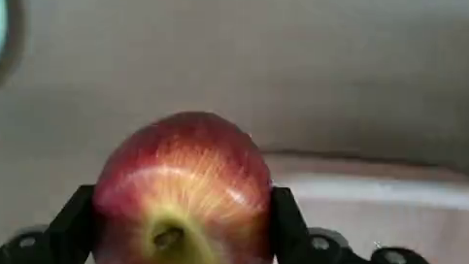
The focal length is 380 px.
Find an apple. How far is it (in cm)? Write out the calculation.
Pixel: (182, 194)
Opposite edges: (94, 207), (269, 207)
Span in pixels = 269 - 94 = 175 px
Physical span: about 6.2 cm
Distance from the camera = focal length * physical span / span in pixels = 380 * 6.2 / 175 = 13.5 cm
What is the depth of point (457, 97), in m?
0.434
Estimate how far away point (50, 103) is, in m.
0.419
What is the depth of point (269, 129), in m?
0.431
